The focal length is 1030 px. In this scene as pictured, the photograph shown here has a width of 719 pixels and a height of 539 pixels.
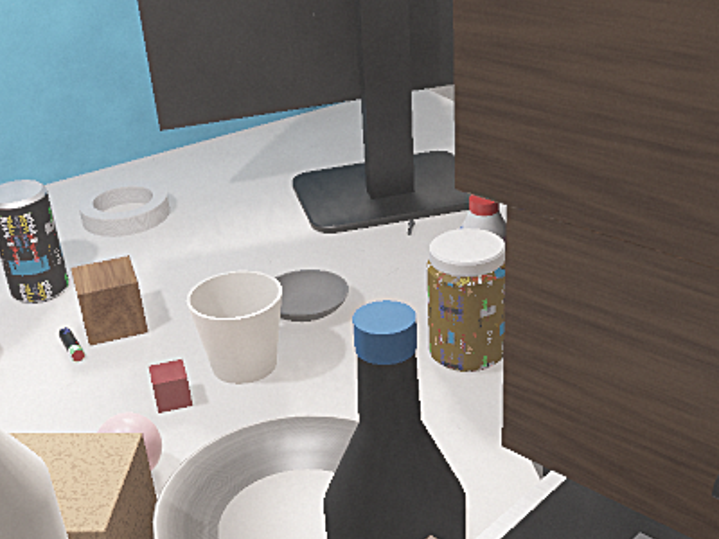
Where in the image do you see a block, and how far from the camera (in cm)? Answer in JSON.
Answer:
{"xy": [110, 300], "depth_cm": 102.3}

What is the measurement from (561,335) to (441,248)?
539mm

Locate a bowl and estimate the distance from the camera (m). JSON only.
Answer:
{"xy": [311, 295], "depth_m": 1.092}

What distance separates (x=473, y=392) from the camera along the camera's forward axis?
36.69 inches

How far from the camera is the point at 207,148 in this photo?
4.855ft

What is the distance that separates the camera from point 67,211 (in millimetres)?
1326

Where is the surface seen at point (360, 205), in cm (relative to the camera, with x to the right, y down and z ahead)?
(0.1, -7.7, 126.1)

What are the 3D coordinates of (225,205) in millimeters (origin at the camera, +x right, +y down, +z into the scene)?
(-170, -81, 1309)

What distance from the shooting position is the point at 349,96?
1.233 meters

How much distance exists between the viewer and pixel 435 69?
4.084 feet

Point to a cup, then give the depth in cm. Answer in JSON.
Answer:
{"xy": [241, 338], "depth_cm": 92.9}

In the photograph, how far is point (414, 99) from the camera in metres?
1.591

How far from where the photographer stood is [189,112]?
1193mm

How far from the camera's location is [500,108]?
32.8cm

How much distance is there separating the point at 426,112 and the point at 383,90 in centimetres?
33.8
